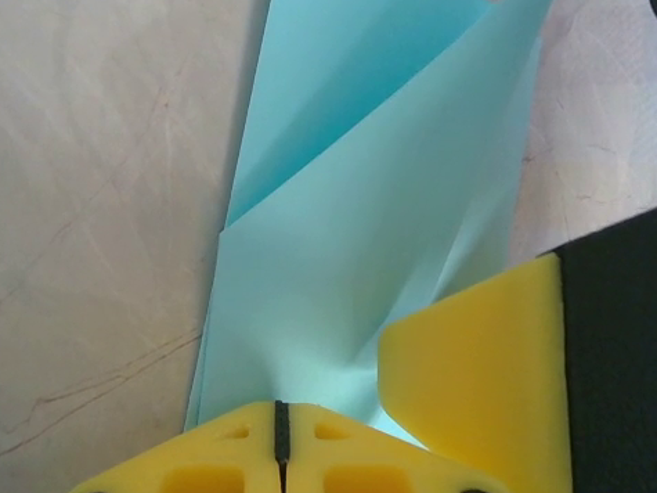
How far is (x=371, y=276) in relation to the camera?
0.380 ft

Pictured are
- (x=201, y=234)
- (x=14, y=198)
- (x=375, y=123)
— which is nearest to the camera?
(x=14, y=198)

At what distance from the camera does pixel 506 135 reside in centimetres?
14.6

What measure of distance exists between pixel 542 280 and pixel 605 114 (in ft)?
0.46

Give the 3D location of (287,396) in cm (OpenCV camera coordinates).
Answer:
(-0.8, 2.8, 10.3)

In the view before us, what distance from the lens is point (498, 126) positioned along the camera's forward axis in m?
0.14

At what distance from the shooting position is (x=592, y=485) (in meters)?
0.07

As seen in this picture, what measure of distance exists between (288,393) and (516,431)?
0.04 metres

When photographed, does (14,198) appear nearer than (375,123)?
Yes

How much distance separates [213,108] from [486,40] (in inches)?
3.15

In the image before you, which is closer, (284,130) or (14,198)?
(14,198)

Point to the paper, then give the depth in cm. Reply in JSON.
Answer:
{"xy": [397, 169], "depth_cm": 11.6}

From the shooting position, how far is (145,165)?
0.08m

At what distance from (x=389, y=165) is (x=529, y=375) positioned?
0.179 ft

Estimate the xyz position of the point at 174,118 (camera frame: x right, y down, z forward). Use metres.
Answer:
(-0.023, -0.019, 0.079)

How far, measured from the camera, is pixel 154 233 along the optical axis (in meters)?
0.08

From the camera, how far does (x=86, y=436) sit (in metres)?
0.08

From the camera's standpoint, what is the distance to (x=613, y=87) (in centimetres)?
19.0
